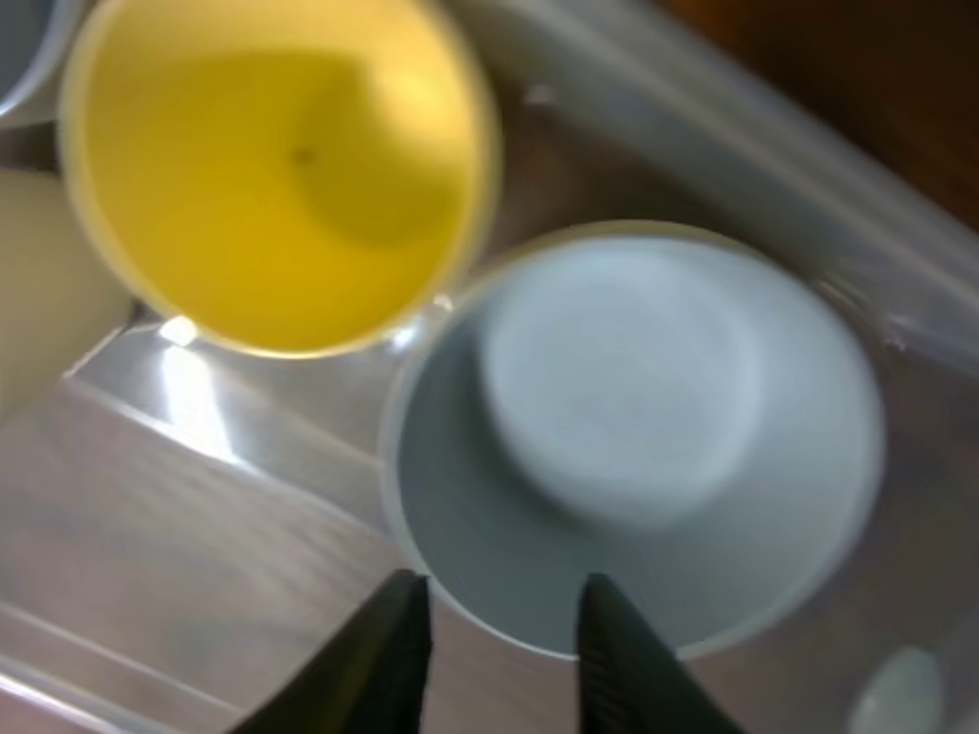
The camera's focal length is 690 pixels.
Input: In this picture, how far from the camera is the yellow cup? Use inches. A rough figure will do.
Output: Approx. 7 inches.
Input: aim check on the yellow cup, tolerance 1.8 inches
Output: No.
